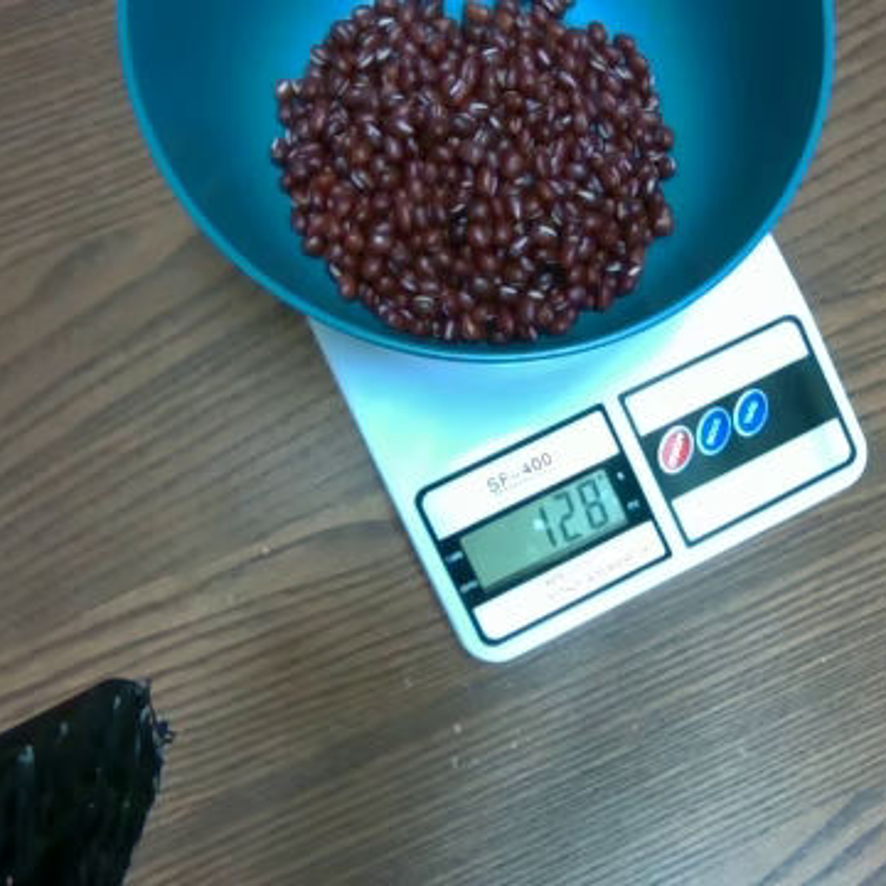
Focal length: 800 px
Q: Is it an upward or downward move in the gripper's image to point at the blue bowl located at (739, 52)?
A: Up
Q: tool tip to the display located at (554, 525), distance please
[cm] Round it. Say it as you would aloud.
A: Sixteen centimetres
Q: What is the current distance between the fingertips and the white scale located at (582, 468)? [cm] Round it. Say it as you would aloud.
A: Seventeen centimetres
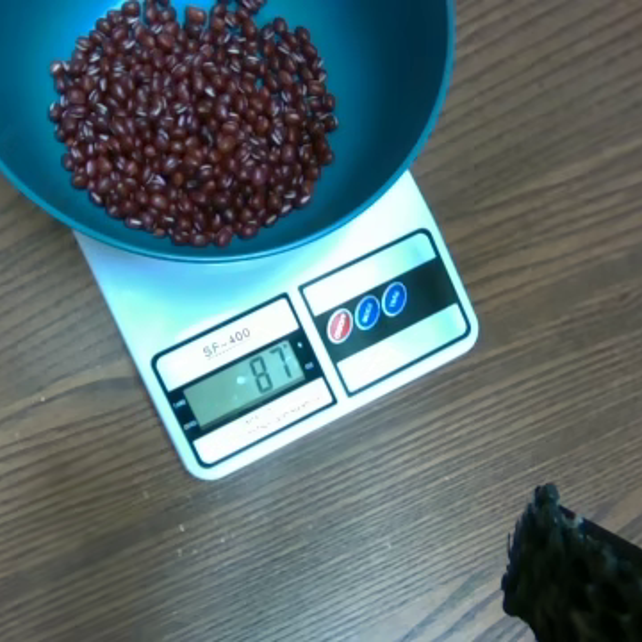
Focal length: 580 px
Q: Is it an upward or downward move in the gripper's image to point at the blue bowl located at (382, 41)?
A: Up
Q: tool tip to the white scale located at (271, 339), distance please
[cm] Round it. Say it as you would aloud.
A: Seventeen centimetres
